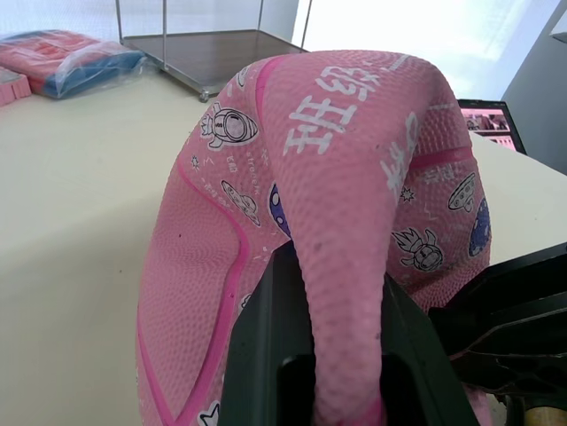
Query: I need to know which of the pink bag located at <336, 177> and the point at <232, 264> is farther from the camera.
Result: the point at <232, 264>
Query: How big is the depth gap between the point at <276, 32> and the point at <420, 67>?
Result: ~26.3 inches
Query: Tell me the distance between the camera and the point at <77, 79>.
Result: ~14.3 inches
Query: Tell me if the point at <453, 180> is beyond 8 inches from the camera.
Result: no
